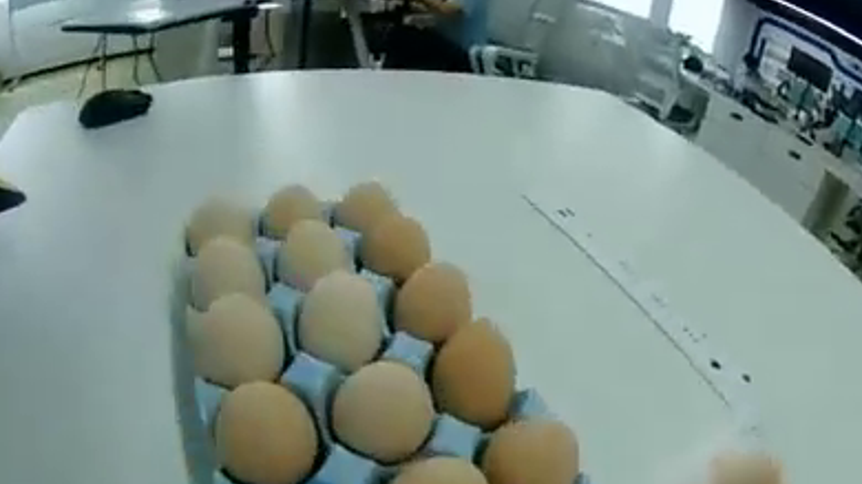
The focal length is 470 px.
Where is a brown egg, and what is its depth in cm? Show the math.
Position in the image: (471, 367)
Edges: (432, 373), (513, 373)
Span in the image = 513 - 432 = 81 px
True span ≈ 3.7 cm
Distance from the camera = focal length · true span / span in the image = 470 · 3.7 / 81 = 21.5 cm
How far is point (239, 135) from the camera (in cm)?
51.8
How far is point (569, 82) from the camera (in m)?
2.146
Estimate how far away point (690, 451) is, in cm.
20.1
